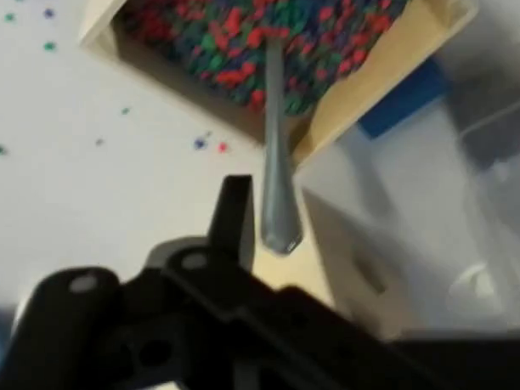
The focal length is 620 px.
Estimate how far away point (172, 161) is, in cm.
39.6
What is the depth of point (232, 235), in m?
0.13
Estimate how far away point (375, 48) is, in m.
0.34
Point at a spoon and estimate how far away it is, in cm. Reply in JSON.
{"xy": [278, 166], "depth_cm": 32.5}
